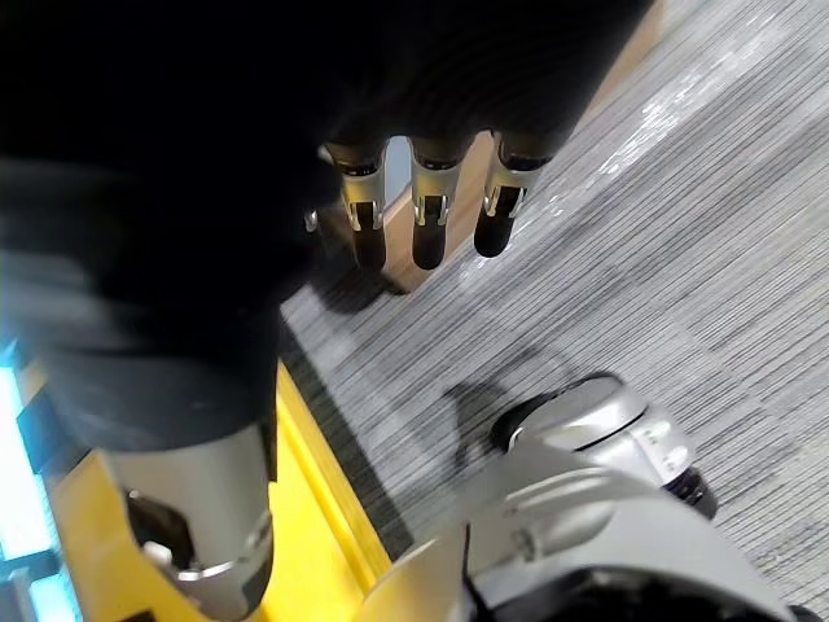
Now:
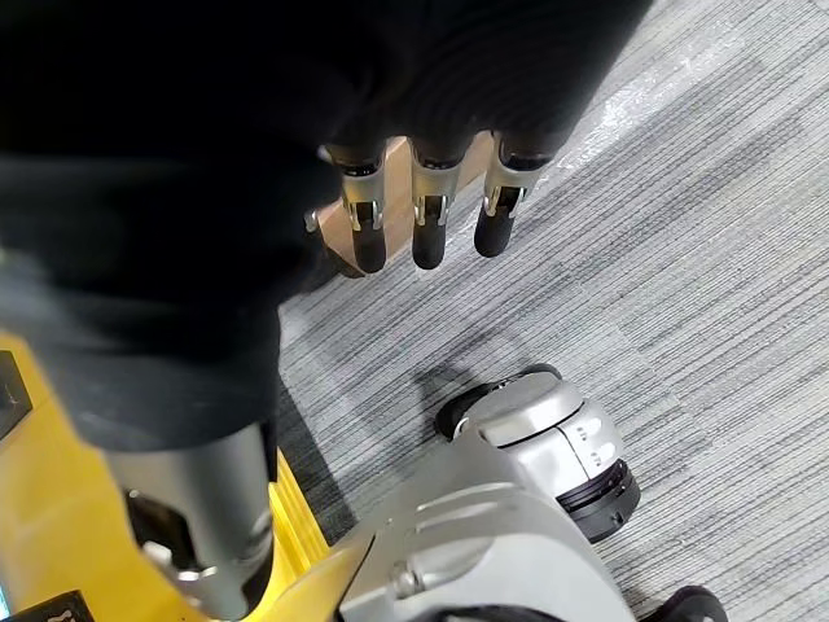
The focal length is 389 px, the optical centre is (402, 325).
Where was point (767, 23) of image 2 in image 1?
[807, 13]
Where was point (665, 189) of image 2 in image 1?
[720, 183]
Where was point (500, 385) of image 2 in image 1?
[558, 394]
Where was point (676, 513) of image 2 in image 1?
[768, 526]
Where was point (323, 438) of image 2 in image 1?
[376, 455]
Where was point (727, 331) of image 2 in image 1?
[807, 324]
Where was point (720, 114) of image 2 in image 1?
[770, 104]
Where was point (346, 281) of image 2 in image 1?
[392, 299]
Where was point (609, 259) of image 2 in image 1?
[667, 258]
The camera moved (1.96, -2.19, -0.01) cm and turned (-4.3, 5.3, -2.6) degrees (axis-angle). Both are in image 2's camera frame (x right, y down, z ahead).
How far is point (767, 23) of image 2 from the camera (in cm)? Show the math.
Match in image 1: (807, 13)
Lens distortion: too large to triangulate
Depth ≈ 50.4 cm
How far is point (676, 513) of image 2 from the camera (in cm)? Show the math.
Match in image 1: (768, 526)
Lens distortion: too large to triangulate
Depth ≈ 49.3 cm
